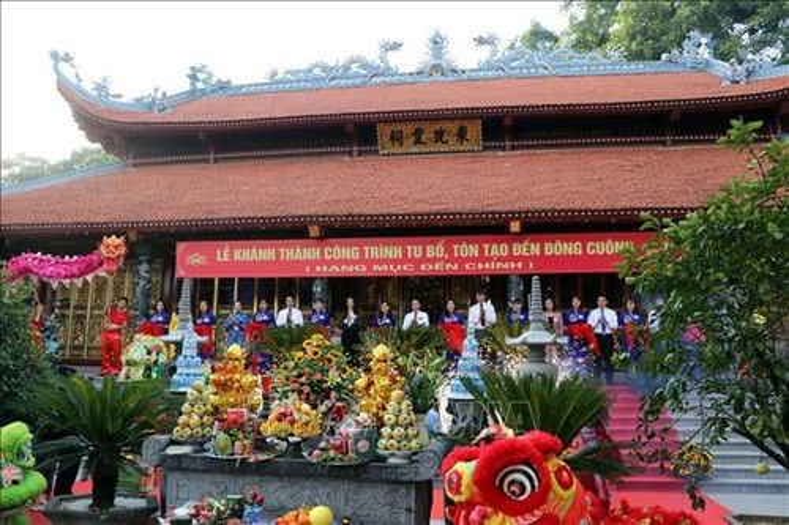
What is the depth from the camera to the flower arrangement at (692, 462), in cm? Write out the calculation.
Opposite edges: (673, 461), (713, 461)
True size across the line of sight ≈ 30.1 cm
Apparent size = 713 - 673 = 40 px
Focal length ≈ 680 px
Distance = focal length · true size / apparent size = 680 · 30.1 / 40 = 511.7 cm
